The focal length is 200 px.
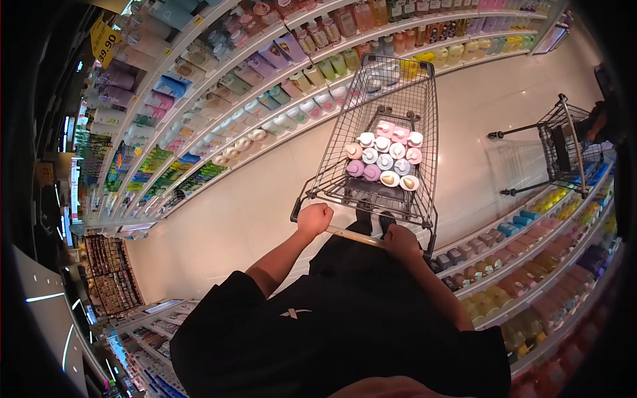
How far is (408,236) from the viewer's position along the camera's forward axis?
590 mm

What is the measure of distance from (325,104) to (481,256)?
1.62 m

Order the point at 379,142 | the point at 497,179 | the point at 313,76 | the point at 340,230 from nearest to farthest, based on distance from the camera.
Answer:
the point at 340,230, the point at 379,142, the point at 313,76, the point at 497,179

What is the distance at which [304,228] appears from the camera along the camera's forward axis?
2.185 ft

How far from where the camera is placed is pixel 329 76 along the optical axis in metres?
1.23

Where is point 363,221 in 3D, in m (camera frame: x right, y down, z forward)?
(0.358, 0.253, 1.672)

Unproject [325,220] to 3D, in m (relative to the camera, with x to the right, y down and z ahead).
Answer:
(0.016, 0.100, 0.674)

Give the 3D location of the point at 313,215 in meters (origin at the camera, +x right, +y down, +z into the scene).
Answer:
(-0.026, 0.084, 0.680)

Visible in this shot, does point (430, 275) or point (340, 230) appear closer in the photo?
point (430, 275)

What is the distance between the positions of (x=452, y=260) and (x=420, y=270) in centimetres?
99.1

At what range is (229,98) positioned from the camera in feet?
3.45

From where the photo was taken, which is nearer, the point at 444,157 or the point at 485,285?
the point at 485,285

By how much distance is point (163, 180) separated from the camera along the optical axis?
1735 mm

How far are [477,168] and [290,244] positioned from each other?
169.9 cm

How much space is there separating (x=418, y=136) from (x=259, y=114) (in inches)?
42.75

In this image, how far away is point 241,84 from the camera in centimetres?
97.7

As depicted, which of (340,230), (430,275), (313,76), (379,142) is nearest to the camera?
(430,275)

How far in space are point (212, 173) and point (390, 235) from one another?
2.07 metres

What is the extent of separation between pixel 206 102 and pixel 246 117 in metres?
0.36

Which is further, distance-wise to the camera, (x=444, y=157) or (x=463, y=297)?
(x=444, y=157)

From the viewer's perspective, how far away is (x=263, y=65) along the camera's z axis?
0.94 meters

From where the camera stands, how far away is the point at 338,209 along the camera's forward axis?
6.320 feet

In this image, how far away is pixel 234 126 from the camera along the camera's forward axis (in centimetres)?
138.6
